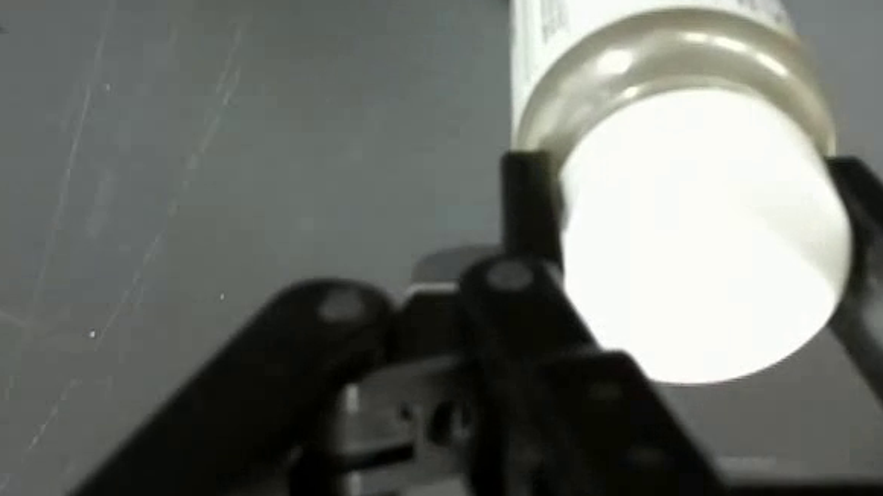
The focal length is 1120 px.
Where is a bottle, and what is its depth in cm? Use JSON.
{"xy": [670, 105], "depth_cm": 14.9}
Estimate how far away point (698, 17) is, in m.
0.16
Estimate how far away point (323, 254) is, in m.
0.29
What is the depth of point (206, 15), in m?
0.25
